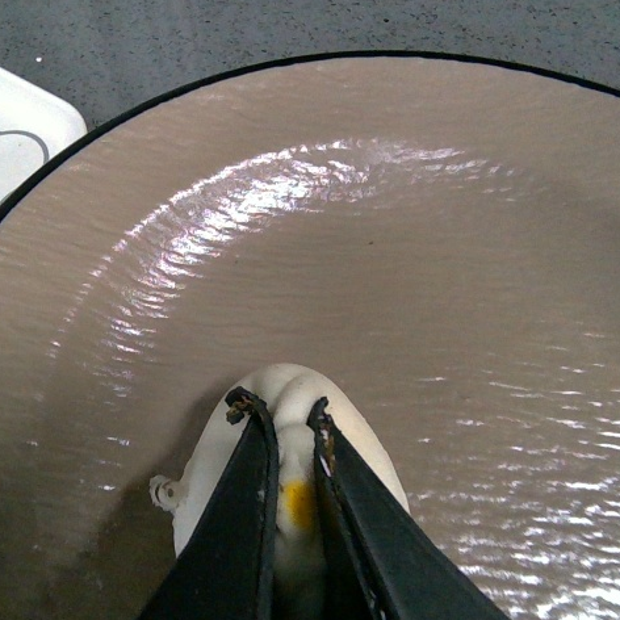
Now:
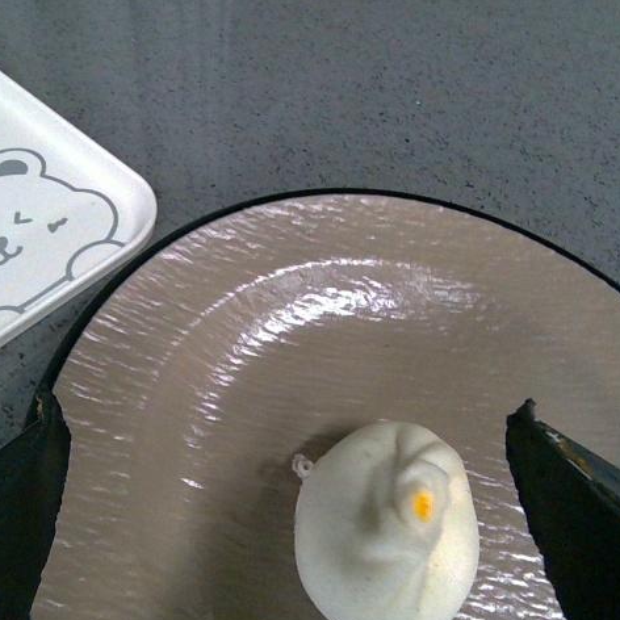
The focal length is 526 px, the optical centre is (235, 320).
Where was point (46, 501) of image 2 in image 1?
on the gripper
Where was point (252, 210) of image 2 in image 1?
[178, 100]
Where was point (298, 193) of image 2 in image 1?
[236, 72]
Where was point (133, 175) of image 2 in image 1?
[61, 104]
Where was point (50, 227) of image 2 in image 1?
out of view
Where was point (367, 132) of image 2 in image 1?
[335, 16]
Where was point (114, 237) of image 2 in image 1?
hidden
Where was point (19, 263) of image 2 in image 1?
out of view
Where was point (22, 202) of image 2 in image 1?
out of view
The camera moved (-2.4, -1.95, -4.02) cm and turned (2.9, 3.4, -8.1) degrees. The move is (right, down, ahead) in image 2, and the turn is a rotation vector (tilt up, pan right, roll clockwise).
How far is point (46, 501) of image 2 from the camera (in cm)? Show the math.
Same point in image 1: it moves with the camera, so can't triangulate
Depth ≈ 8.9 cm
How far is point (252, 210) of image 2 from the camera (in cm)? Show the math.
Same point in image 1: (178, 100)
Lens distortion: small
Corrected for the turn = (178, 100) rotated by (-2.9, -3.4, 8.1) degrees = (177, 121)
Disparity in y = 121 − 210 = -89 px
Pixels from centre = 121 − 320 = -199 px
Depth = (focal length × move down − pixels from centre × move ahead) / disparity = (526 × (-1.95) − (-199) × (-4.02)) / (-89) = (-1025.7 − 799.98) / (-89) = -1825.68 / (-89) = 20.5 cm
